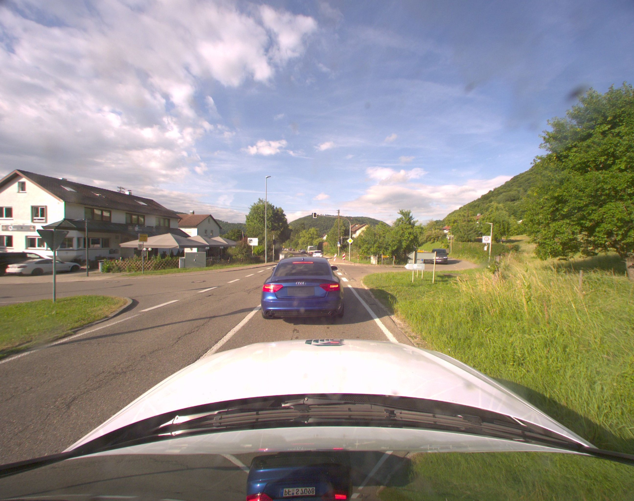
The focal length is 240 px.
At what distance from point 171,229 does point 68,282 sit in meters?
23.6

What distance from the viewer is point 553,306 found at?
5453 mm

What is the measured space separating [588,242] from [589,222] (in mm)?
2049

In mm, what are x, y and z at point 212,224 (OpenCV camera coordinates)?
(-24779, -5582, 53951)

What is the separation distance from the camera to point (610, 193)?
9.17 metres

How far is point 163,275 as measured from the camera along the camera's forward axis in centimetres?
1856

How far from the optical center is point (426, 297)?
735 centimetres

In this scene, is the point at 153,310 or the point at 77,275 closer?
the point at 153,310

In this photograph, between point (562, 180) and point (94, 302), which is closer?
point (94, 302)

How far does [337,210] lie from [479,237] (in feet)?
105

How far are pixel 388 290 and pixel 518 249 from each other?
1055 inches

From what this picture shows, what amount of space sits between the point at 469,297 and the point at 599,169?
34.7ft

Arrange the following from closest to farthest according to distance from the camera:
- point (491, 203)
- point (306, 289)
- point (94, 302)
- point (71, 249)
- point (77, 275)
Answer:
point (306, 289) → point (94, 302) → point (77, 275) → point (71, 249) → point (491, 203)

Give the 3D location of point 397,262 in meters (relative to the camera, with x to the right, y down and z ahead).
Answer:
(8.91, 1.51, 27.76)

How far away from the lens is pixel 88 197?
28.1 meters

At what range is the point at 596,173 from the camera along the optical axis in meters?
9.25

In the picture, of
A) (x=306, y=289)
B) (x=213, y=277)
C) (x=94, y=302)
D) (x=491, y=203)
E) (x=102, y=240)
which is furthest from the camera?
(x=491, y=203)

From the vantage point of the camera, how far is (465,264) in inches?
1121

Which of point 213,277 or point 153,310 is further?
point 213,277

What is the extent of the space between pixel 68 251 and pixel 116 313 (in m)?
26.7

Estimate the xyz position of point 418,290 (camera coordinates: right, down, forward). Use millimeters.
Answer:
(3721, 1547, 9078)

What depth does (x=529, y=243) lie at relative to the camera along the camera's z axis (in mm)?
11446

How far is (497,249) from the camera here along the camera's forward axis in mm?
27103
